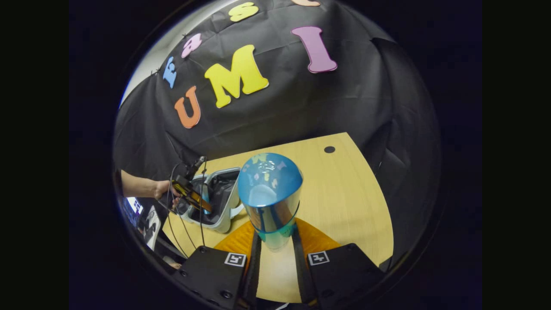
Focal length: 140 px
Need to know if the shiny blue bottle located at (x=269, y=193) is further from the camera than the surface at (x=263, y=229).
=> no
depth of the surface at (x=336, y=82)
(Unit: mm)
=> 559mm, roughly.
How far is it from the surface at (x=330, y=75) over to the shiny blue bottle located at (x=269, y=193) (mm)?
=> roughly 790mm
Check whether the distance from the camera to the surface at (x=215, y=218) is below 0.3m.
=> no
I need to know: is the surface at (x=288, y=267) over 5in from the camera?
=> yes
